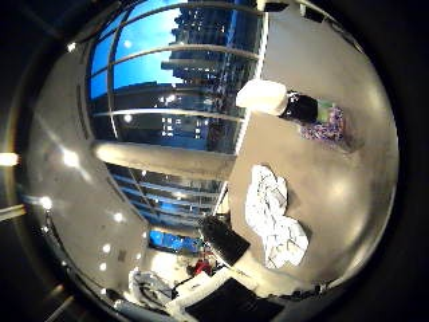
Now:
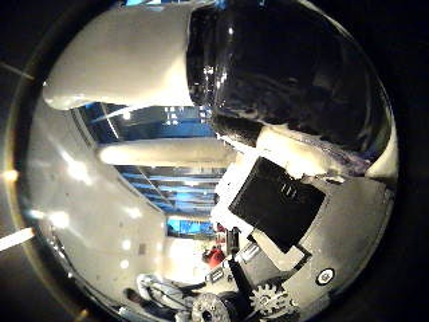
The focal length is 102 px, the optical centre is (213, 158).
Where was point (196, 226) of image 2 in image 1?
[179, 241]
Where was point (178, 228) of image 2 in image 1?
[160, 242]
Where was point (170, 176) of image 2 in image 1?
[160, 185]
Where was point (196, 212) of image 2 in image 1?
[180, 226]
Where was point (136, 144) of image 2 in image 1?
[134, 146]
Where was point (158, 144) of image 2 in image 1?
[157, 150]
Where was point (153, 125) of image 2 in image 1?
[152, 132]
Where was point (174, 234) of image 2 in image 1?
[156, 246]
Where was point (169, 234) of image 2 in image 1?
[150, 245]
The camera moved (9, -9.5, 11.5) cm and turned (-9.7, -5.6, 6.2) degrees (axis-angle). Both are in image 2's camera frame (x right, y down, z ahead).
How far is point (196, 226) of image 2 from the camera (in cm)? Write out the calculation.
Match in image 1: (179, 241)
Lens distortion: too large to triangulate
Estimated depth ≈ 564.7 cm
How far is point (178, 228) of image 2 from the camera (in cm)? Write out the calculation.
Match in image 1: (160, 242)
Lens distortion: too large to triangulate
Estimated depth ≈ 555.9 cm
